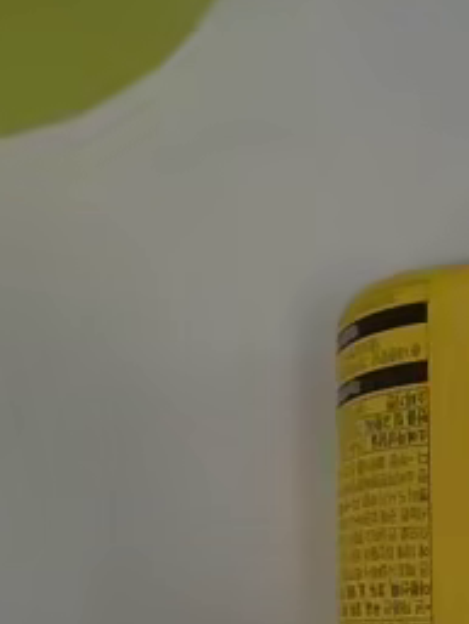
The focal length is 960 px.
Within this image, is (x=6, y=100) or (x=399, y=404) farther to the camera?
(x=6, y=100)

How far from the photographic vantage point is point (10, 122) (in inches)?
11.62

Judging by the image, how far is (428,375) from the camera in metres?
0.200

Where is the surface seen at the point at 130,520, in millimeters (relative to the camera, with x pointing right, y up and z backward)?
(-28, -56, -254)

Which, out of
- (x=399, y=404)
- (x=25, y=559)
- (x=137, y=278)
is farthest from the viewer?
(x=137, y=278)

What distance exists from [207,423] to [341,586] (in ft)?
0.227

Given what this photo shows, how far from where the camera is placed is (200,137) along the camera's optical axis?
0.295m

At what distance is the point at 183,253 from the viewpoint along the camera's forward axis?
0.282m

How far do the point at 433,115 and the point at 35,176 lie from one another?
0.116 meters

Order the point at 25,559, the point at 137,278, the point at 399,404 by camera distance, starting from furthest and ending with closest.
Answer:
the point at 137,278 > the point at 25,559 > the point at 399,404

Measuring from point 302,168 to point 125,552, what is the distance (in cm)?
12.0

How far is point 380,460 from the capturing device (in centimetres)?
20.2

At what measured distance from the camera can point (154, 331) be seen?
0.274m

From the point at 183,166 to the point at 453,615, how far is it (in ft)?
0.525

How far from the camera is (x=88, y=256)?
11.23 inches

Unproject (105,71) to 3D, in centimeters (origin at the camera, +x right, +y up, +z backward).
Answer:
(-3.5, 6.5, -29.0)

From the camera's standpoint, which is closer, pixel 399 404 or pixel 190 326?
pixel 399 404

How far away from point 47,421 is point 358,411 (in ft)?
0.317

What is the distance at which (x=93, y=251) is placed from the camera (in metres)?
0.286

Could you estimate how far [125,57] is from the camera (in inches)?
11.36

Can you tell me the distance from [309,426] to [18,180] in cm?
11.2

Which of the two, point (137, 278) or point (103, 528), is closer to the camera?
point (103, 528)

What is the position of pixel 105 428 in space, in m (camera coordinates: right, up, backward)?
(-0.035, -0.032, -0.265)
